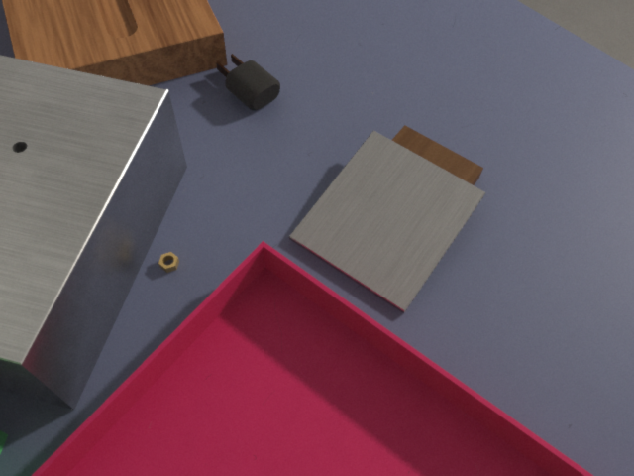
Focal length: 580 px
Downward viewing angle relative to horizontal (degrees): 58
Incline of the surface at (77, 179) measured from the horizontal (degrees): 0
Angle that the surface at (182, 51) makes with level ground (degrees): 90
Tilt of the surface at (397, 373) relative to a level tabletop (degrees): 0
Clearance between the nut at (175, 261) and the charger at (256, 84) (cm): 12
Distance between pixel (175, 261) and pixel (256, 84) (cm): 13
